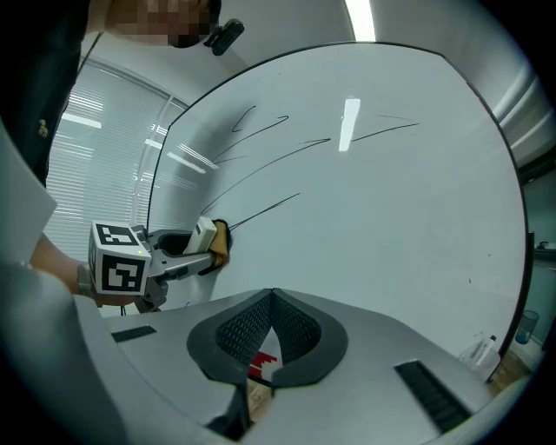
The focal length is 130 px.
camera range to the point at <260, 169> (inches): 9.0
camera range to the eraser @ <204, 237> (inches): 8.0
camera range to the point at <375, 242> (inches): 5.7
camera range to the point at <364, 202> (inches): 6.2
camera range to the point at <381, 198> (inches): 5.8
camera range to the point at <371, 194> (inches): 6.0
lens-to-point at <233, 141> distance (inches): 10.7
